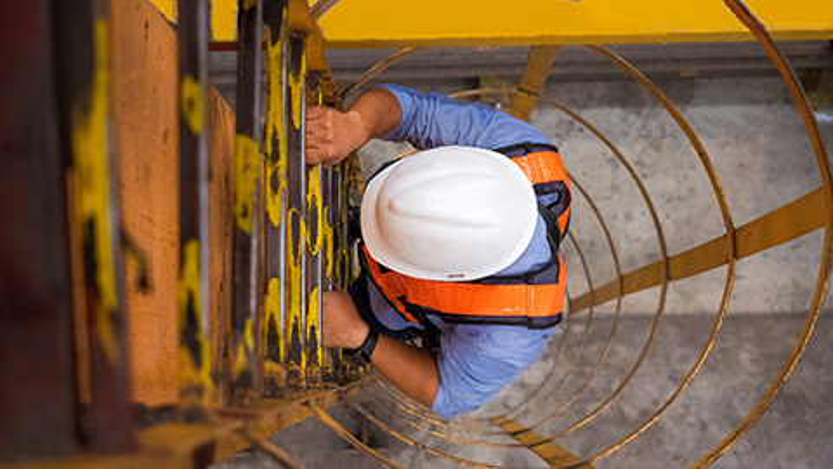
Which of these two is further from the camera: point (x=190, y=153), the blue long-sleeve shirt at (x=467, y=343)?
blue long-sleeve shirt at (x=467, y=343)
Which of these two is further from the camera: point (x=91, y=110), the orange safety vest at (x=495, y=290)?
orange safety vest at (x=495, y=290)
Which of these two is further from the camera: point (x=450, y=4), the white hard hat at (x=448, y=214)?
point (x=450, y=4)
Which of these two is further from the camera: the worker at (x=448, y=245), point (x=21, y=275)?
worker at (x=448, y=245)
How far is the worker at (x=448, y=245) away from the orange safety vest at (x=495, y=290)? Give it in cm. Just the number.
14.8
